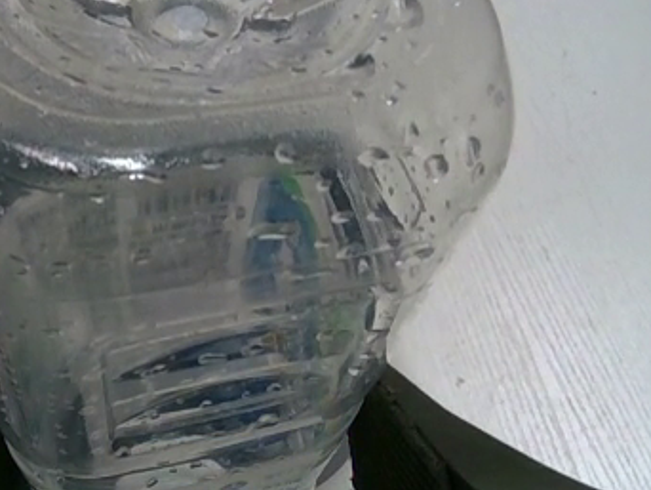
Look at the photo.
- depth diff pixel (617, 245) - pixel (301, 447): 39 cm
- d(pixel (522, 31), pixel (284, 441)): 52 cm
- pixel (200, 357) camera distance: 9 cm
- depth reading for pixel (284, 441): 11 cm
